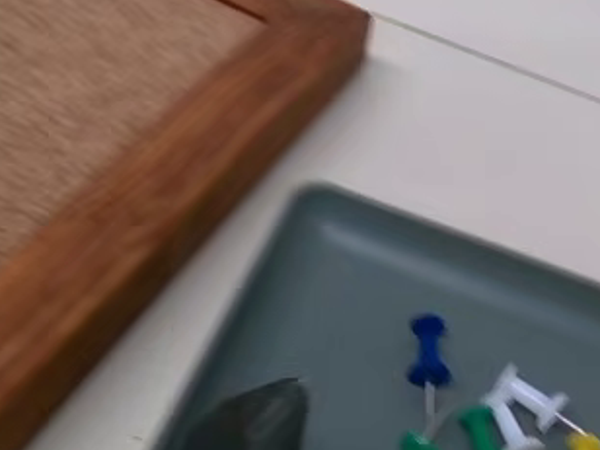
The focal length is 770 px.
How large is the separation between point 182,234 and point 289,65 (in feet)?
0.17

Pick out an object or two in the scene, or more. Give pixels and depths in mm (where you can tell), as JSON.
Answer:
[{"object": "pushpins", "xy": [484, 435], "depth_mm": 134}, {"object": "tray", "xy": [367, 291]}]

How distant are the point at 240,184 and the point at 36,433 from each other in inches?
2.43

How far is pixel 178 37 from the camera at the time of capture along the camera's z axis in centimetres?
18.1

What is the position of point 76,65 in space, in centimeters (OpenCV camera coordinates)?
(-4.5, -3.2, 17.0)

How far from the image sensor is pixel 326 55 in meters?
0.18

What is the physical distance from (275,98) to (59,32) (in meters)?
0.05

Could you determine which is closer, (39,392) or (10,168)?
(39,392)

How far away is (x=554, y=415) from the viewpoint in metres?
0.14

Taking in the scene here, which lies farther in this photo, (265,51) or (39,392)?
(265,51)

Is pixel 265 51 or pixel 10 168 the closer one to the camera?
pixel 10 168

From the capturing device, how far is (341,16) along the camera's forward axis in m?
0.19

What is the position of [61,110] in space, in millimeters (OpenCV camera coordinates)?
(-46, -22, 161)

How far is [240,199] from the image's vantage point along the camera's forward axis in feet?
0.53

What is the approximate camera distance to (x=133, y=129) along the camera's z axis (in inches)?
6.29

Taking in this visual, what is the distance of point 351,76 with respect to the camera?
195 mm

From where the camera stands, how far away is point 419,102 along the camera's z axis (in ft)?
0.64
